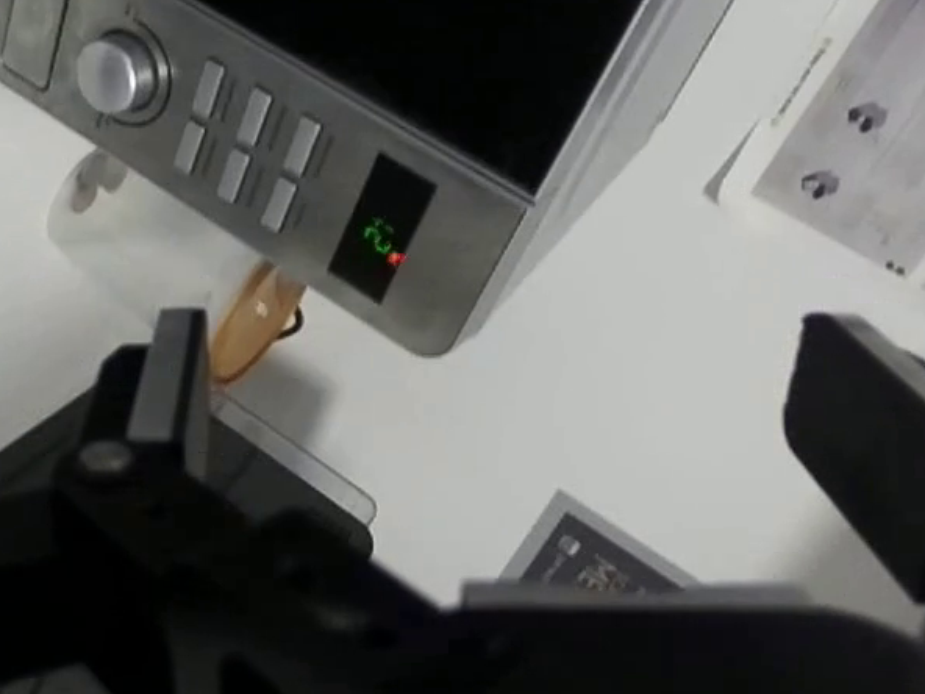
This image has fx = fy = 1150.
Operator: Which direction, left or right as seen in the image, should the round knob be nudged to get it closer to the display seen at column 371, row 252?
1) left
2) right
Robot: 2)
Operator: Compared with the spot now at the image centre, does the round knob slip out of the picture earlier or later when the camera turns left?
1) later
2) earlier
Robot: 1)
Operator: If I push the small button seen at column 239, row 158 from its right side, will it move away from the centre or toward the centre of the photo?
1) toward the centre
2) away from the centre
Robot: 2)
